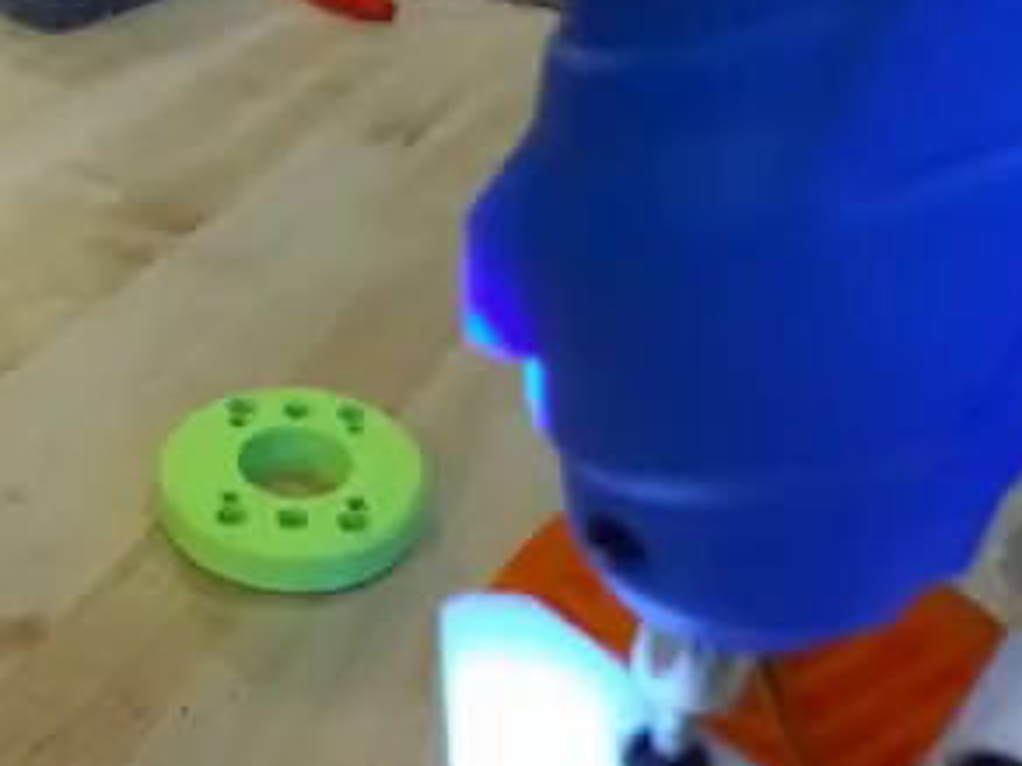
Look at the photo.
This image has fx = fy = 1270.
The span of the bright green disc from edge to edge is 8cm.
